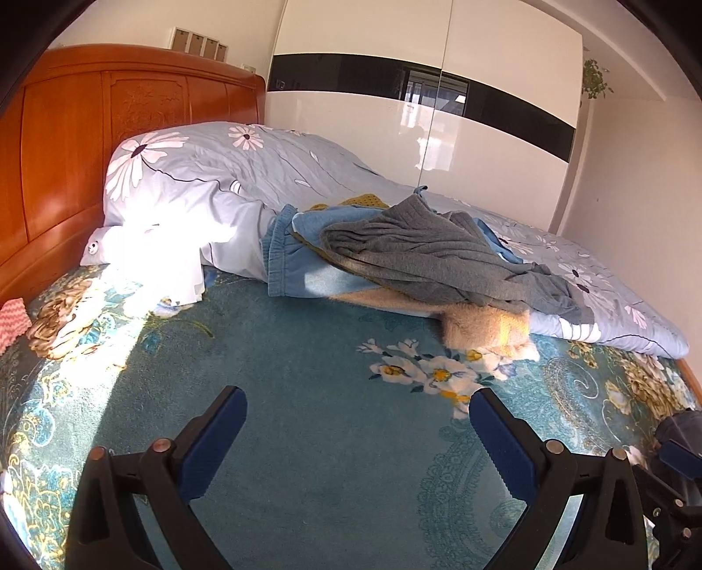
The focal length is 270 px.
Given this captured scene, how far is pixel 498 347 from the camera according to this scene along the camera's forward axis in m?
0.371

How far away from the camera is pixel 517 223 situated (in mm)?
1092

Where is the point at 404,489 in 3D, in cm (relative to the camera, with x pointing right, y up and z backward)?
(4.6, -16.8, -20.8)

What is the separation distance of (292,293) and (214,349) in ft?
0.452

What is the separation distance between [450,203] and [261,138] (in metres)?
0.852

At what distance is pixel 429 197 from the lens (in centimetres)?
114.8

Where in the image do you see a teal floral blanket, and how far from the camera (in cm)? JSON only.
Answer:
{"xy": [307, 364], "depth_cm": 32.5}

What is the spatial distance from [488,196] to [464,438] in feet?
5.660

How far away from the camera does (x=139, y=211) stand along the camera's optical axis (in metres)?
0.400

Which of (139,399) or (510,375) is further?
(510,375)

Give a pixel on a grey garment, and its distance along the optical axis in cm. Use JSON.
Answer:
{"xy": [420, 245], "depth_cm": 36.9}

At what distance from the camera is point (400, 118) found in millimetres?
1322

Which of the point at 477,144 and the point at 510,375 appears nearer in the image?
the point at 510,375

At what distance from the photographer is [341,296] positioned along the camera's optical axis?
0.402 metres

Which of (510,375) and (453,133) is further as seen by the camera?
(453,133)

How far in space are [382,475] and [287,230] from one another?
37.7 cm

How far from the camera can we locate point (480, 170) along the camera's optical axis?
143.6 centimetres

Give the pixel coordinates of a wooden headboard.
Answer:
[88,144]

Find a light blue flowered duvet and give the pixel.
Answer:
(245, 176)

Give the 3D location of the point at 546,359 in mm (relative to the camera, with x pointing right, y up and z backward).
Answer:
(333, -89, -381)

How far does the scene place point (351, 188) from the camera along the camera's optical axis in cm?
99.4
